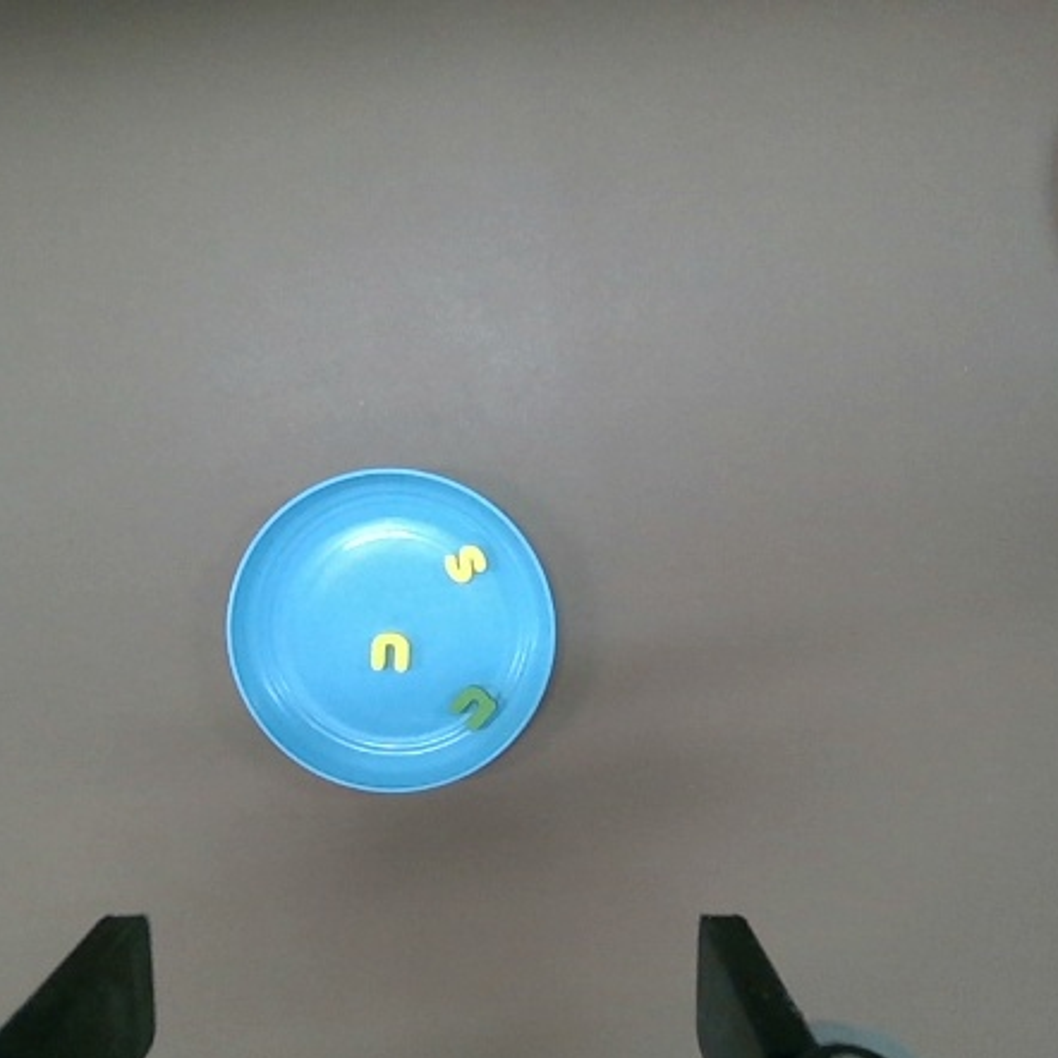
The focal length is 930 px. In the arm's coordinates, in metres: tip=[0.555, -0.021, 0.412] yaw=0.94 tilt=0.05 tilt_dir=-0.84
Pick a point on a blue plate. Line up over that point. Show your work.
Blue plate: pixel (391, 604)
Going straight down, the gripper lands at: (477, 593)
Gap right in the picture: about -0.053 m
Gap up in the picture: about -0.007 m
Picture right, in the arm's axes = (cos(yaw), sin(yaw)) = (cos(0.94), sin(0.94)) = (0.590, 0.808)
Picture up, in the arm's axes = (-sin(yaw), cos(yaw)) = (-0.808, 0.590)
Move = gap right * picture right + gap up * picture up = -0.053 * (0.590, 0.808) + (-0.007) * (-0.808, 0.590) = (-0.026, -0.047) m
Target = tip + move = (0.555, -0.021) + (-0.026, -0.047) = (0.529, -0.068) m
Length of the move = sqrt((-0.026)^2 + (-0.047)^2) = 0.054 m
Lined up before moving (within 0.02 m)? 0.054 >= 0.02, so no
